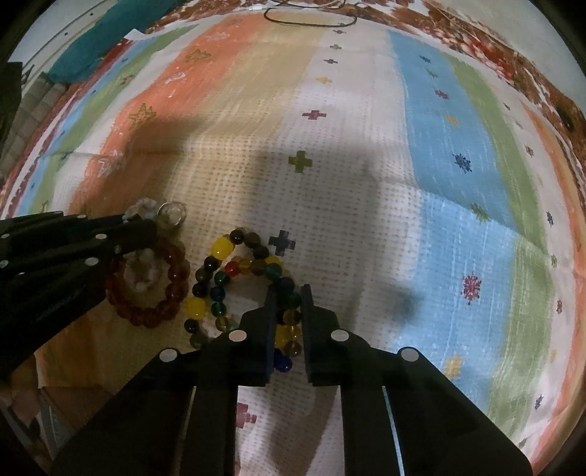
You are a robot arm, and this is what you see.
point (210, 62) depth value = 21.2 cm
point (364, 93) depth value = 18.2 cm
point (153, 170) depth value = 16.1 cm
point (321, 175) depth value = 14.7 cm
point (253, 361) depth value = 6.9 cm
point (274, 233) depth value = 14.1 cm
